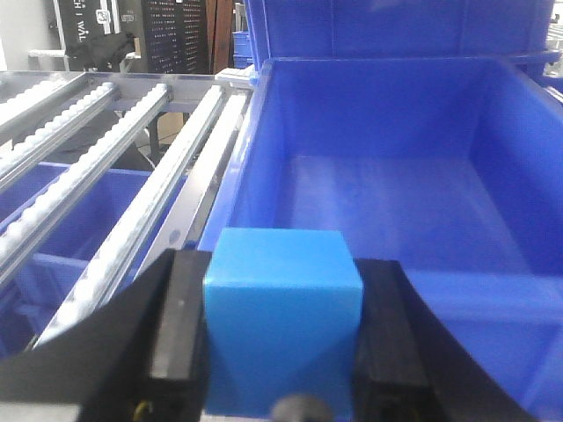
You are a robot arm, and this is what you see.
From where the picture was taken, point x=390, y=207 is about 61 centimeters away.
The distance of point x=508, y=110 from point x=390, y=207 is about 20 centimeters.
Looking at point x=508, y=214 and point x=296, y=93, the camera sits closer to point x=508, y=214.
Point x=508, y=110 appears at a camera distance of 57 centimeters.
Of the two, point x=47, y=98 and point x=201, y=382, the farther is point x=47, y=98.
A string stretched from point x=296, y=93 to point x=106, y=105 would measure 67 centimeters.
The depth of point x=106, y=105 is 115 centimeters.
